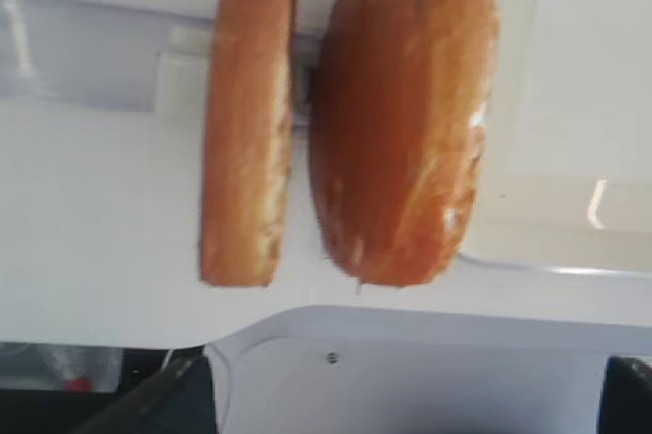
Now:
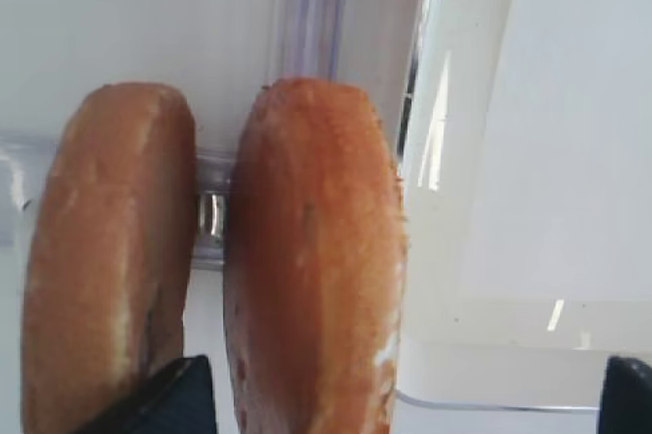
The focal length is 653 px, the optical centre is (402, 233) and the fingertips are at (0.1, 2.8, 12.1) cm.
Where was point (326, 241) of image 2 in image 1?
[437, 18]
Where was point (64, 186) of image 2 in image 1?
out of view
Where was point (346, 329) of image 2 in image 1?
[450, 90]
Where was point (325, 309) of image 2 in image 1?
[434, 74]
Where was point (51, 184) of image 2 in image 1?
out of view
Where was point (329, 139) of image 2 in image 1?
out of view
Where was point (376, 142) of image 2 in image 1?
out of view
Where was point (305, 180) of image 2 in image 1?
out of view
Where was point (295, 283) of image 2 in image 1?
[405, 68]
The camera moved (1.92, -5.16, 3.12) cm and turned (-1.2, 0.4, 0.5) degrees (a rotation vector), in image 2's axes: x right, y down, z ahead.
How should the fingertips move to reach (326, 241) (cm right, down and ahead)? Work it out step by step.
In image 1: (437, 18)
Lens distortion: small
Corrected for the turn = (437, 18) rotated by (1.2, -0.4, -0.5) degrees = (431, 3)
Parallax in y = 3 - 241 = -238 px
Pixels from centre = 3 - 233 = -230 px
Depth = (focal length × move down - pixels from centre × move ahead) / parallax = (653 × (-5.16) - (-230) × 3.12) / (-238) = (-3369.48 - (-717.6)) / (-238) = -2651.88 / (-238) = 11.1 cm
Right of the camera = (x - centre x) × depth / focal length = (326 - 402) × 11.1 / 653 = -1.3 cm
Down from the camera = (y - centre y) × depth / focal length = (241 - 233) × 11.1 / 653 = 0.1 cm
From the fingertips = (right, down, depth) - fingertips = (-1.3, 0.1, 11.1) - (0.1, 2.8, 12.1) = (-1.4, -2.7, -1.0) cm
Between the fingers? no
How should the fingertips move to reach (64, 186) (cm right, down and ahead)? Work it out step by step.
In image 1: out of view, so can't triangulate
Estimated depth ≈ 10.8 cm
Right of the camera = (x - centre x) × depth / focal length = (64 - 402) × 10.8 / 653 = -5.6 cm
Down from the camera = (y - centre y) × depth / focal length = (186 - 233) × 10.8 / 653 = -0.8 cm
From the fingertips = (right, down, depth) - fingertips = (-5.6, -0.8, 10.8) - (0.1, 2.8, 12.1) = (-5.7, -3.6, -1.3) cm
Between the fingers? no
